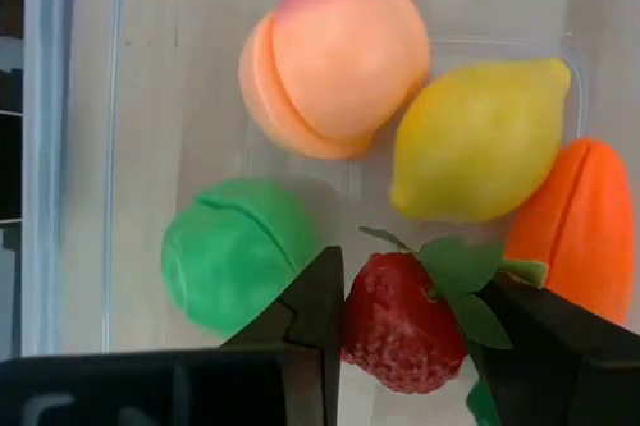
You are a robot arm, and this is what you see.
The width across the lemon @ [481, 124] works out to 4 centimetres.
